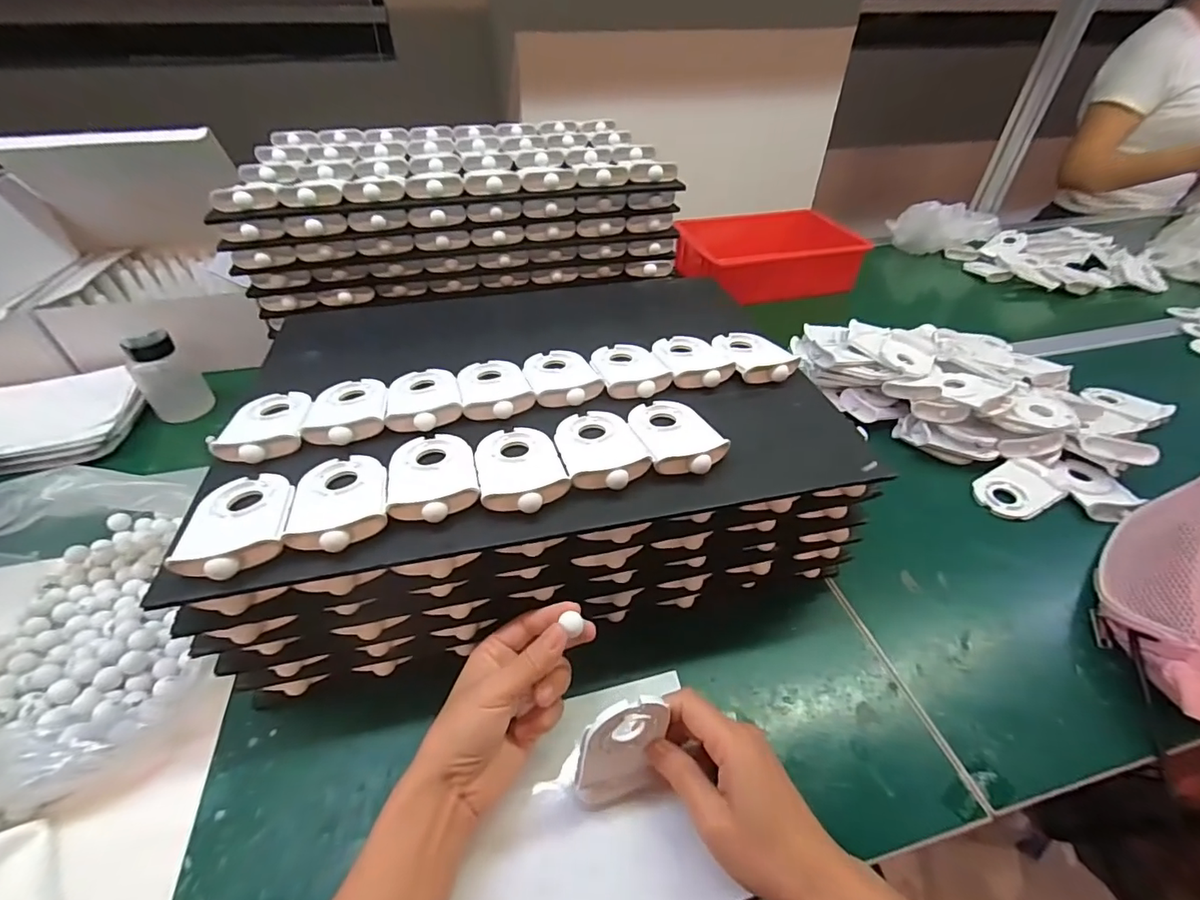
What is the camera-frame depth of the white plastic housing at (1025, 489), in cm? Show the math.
Edges: (987, 509), (1051, 468)
Actual size parallel to the image plane ≈ 8.0 cm
Size in the image = √((1051 − 987)² + (509 − 468)²) = 76 px
Focal length ≈ 510 px
Distance from the camera = focal length × actual size ÷ size in the image = 510 × 8.0 ÷ 76 = 53.7 cm
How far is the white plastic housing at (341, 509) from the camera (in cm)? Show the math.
Edges: (287, 520), (387, 519)
Actual size parallel to the image plane ≈ 6.6 cm
Size in the image = √((387 − 287)² + (520 − 519)²) = 100 px
Distance from the camera = focal length × actual size ÷ size in the image = 510 × 6.6 ÷ 100 = 33.7 cm
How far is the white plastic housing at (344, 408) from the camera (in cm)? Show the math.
Edges: (302, 426), (384, 426)
Actual size parallel to the image plane ≈ 6.6 cm
Size in the image = 384 − 302 = 82 px
Distance from the camera = focal length × actual size ÷ size in the image = 510 × 6.6 ÷ 82 = 41.0 cm
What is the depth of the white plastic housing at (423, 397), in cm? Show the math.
Edges: (386, 405), (462, 405)
Actual size parallel to the image plane ≈ 6.3 cm
Size in the image = 462 − 386 = 76 px
Distance from the camera = focal length × actual size ÷ size in the image = 510 × 6.3 ÷ 76 = 42.3 cm
